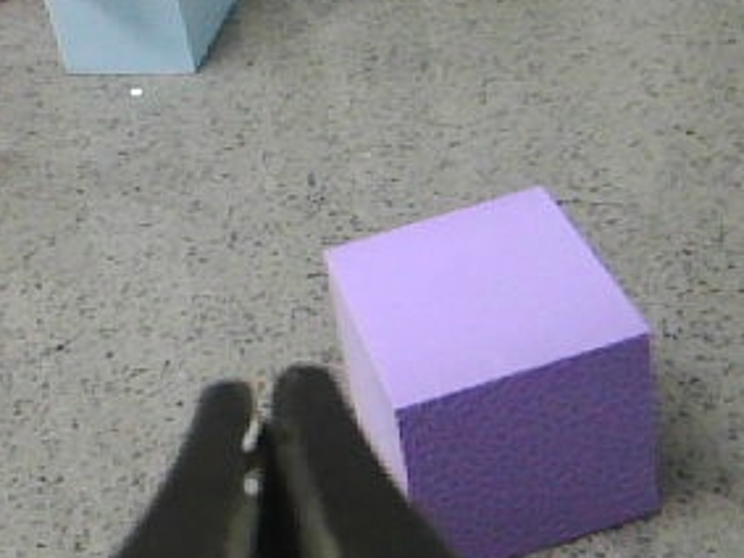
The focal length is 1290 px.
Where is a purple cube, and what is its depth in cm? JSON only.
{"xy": [500, 367], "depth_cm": 28.9}
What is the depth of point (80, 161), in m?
0.499
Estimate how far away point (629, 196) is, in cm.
42.4
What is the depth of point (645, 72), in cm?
48.1
